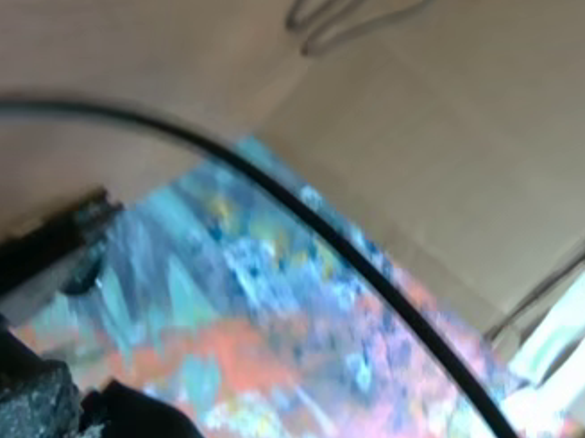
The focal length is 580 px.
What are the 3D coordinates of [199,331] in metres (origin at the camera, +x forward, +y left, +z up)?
(0.995, 0.149, -0.185)

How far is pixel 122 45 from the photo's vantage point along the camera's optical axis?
0.891ft

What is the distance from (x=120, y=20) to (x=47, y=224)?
164mm

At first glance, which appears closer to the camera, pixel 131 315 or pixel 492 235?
pixel 492 235

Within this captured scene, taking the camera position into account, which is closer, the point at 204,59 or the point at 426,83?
the point at 204,59

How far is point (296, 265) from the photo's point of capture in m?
0.892

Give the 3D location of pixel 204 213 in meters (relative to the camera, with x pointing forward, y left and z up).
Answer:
(0.912, 0.130, 0.009)

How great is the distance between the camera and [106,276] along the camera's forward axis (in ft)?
3.304

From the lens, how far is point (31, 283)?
338 mm

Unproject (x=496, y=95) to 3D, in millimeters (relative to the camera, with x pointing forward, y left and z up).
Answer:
(699, -256, 155)

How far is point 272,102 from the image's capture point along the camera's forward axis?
0.723 m

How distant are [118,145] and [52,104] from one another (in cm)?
11.6

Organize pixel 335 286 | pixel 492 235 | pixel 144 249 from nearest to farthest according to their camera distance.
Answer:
pixel 492 235 → pixel 335 286 → pixel 144 249

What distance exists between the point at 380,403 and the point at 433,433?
0.326 ft

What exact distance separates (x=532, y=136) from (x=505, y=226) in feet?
0.418

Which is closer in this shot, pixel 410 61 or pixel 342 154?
pixel 410 61

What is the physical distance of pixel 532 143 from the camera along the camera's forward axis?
0.706 metres

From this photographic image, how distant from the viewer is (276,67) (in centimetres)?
58.3

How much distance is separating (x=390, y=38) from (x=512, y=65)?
0.155 m

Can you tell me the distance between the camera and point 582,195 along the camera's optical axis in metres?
0.709

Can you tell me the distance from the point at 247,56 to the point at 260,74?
8.1 cm

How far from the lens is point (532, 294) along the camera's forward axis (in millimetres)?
780

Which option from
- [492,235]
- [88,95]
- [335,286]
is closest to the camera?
[88,95]
